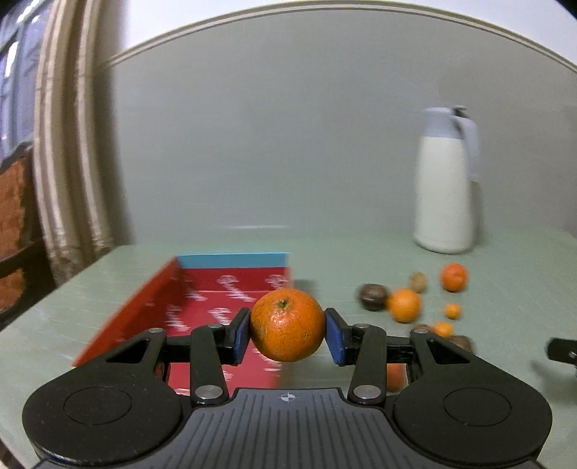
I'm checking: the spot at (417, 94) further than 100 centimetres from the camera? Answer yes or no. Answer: No.
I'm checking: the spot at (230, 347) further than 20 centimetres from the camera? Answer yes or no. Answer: No.
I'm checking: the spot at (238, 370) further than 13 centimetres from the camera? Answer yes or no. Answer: Yes.
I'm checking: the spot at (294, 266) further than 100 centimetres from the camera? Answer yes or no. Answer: No.
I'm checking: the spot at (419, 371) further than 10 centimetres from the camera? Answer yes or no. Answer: No.
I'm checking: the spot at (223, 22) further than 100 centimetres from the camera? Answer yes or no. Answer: No.
